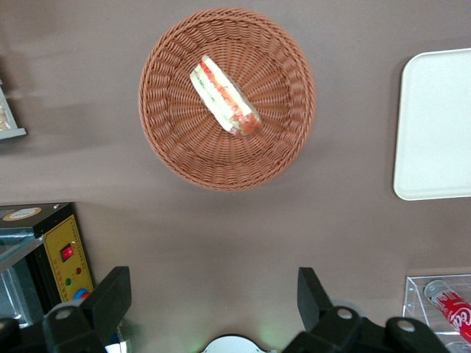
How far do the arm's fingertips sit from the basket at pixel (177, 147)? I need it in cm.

Looks like 39.6 cm.

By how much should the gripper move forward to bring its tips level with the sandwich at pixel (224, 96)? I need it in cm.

The sandwich at pixel (224, 96) is 28.3 cm ahead.

